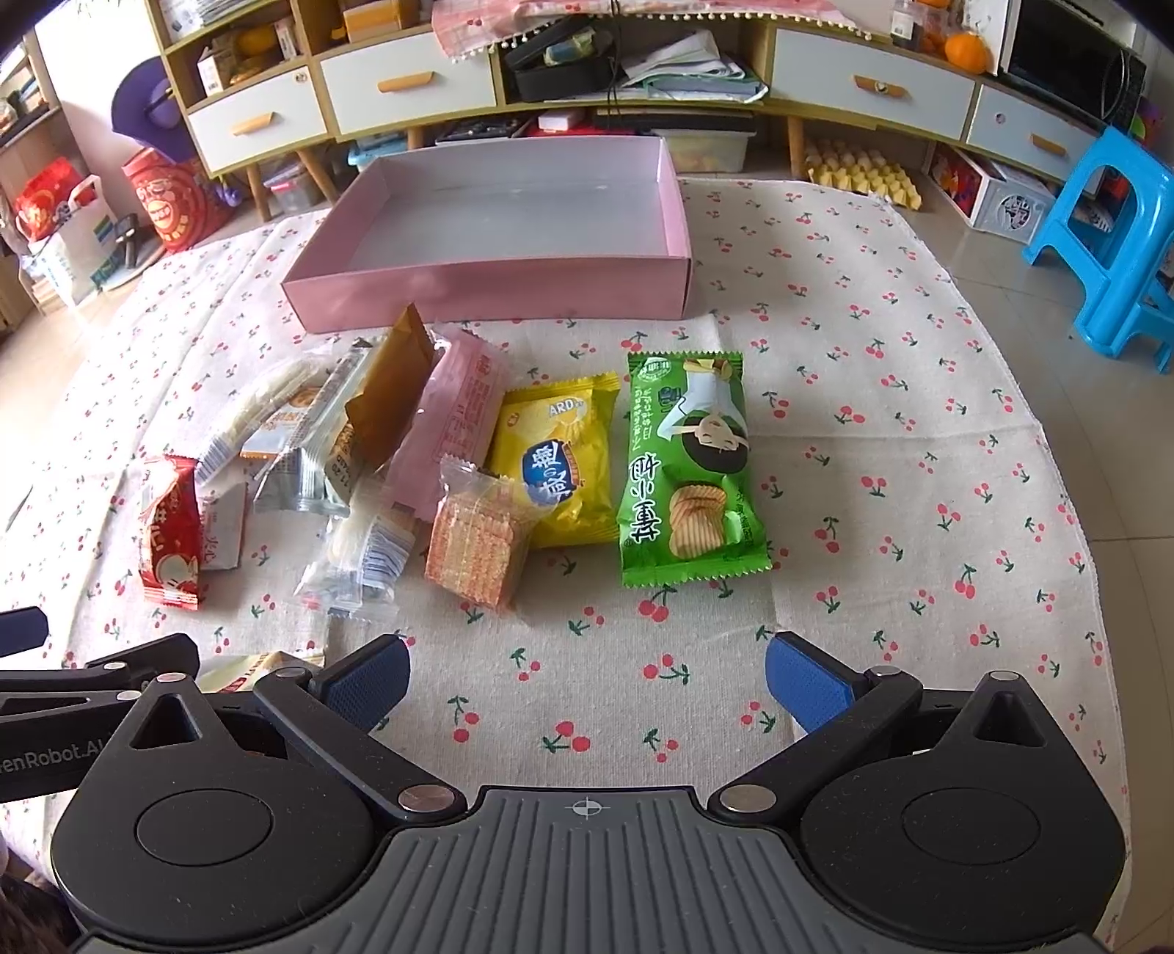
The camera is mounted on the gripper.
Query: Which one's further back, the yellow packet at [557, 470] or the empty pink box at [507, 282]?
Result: The empty pink box
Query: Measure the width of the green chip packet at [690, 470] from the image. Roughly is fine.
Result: Approx. 49 mm
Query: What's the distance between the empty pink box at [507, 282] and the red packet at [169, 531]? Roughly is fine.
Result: Approx. 228 mm
